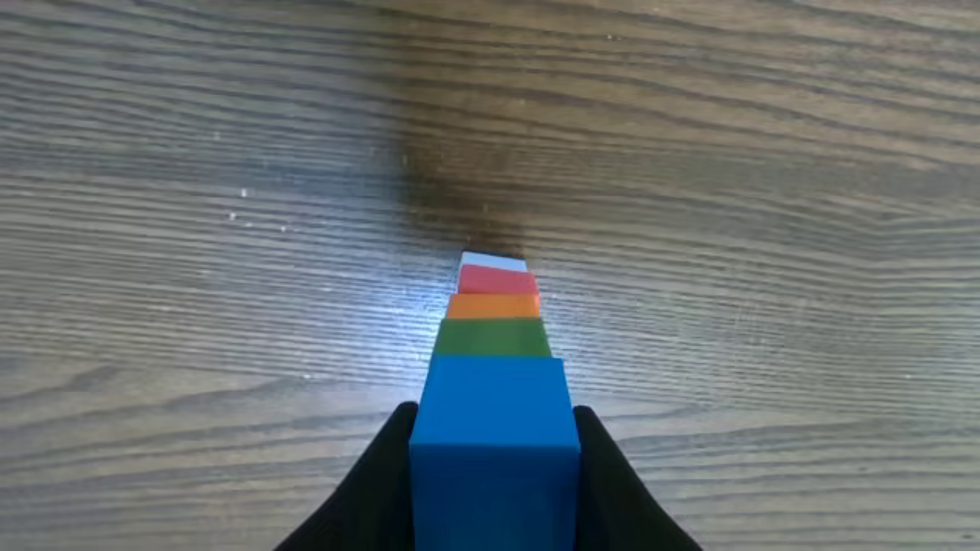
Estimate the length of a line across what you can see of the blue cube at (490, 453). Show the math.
Actual span: about 2.5 cm
Endpoints: (409, 453), (579, 453)
Span in the image = 579 - 409 = 170 px
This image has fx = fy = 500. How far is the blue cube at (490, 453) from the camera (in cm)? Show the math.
Distance = focal length * actual span / span in the image = 500 * 2.5 / 170 = 7.4 cm
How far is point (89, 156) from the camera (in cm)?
19.3
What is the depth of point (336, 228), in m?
0.200
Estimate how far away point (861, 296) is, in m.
0.208
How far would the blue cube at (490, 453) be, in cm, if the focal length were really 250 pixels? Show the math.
Distance = focal length * actual span / span in the image = 250 * 2.5 / 170 = 3.7 cm
